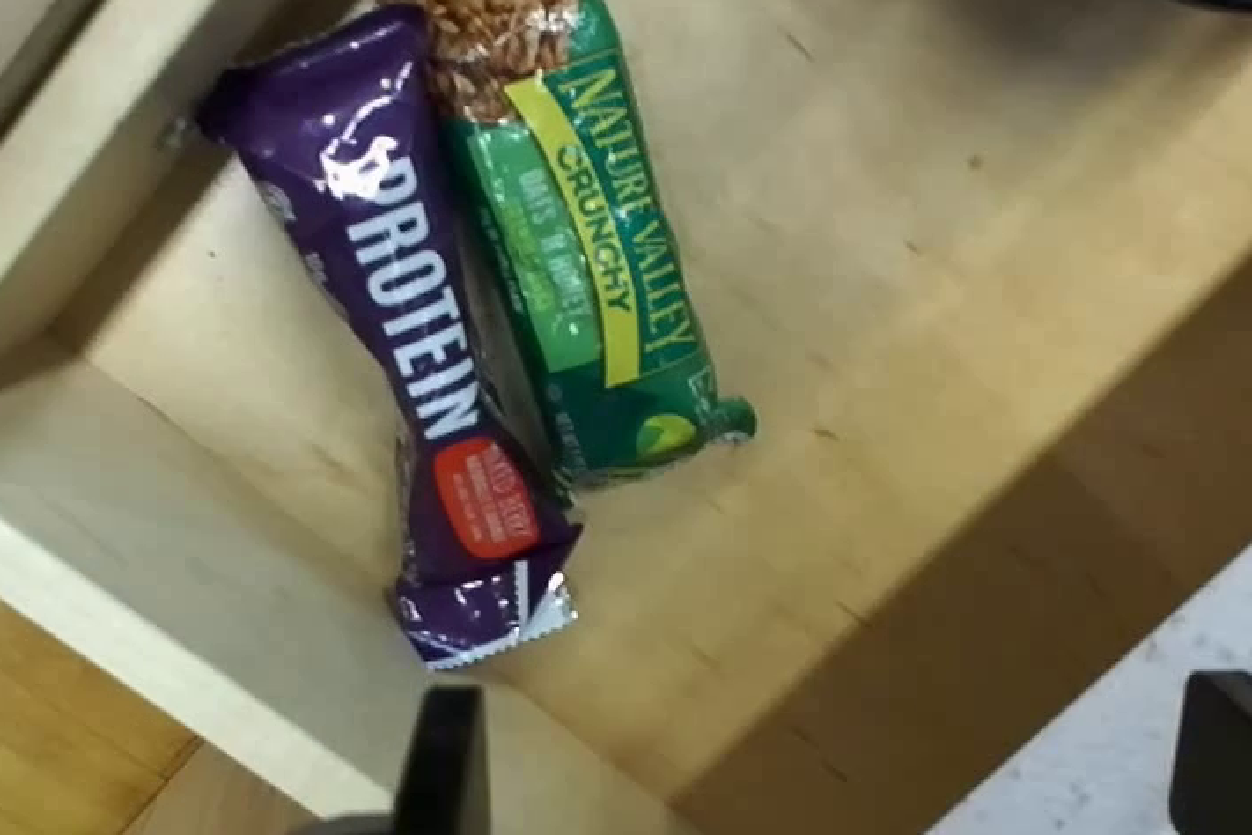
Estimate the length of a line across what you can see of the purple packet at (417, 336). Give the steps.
Real span ≈ 14.3 cm
Endpoints: (302, 46), (537, 636)
Apparent span = √((537 − 302)² + (636 − 46)²) = 635 px
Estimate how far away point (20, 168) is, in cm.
19.7
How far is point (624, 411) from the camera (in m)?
0.288
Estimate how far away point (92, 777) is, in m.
1.120
